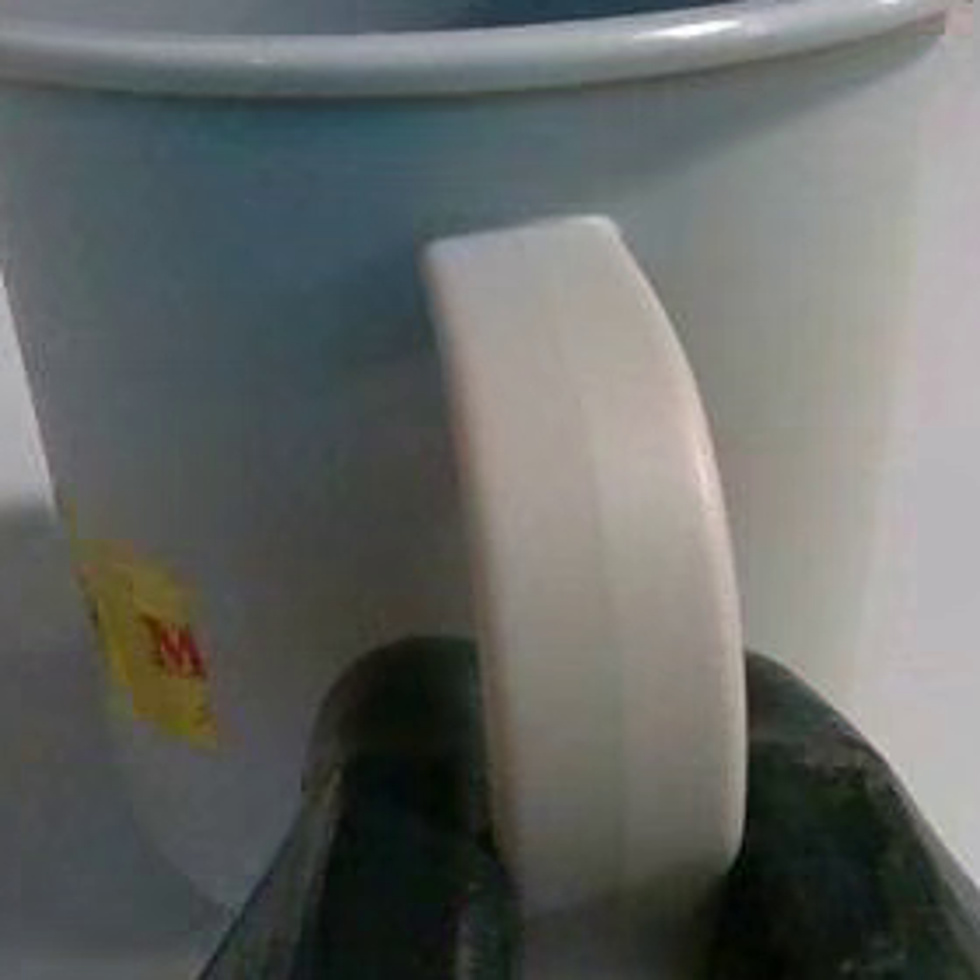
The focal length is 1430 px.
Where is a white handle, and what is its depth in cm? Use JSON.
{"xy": [582, 435], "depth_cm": 6.8}
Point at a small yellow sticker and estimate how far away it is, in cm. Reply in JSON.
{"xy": [145, 610], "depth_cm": 12.0}
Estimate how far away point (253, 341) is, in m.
0.097
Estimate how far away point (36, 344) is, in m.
0.116
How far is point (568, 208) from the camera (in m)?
0.088
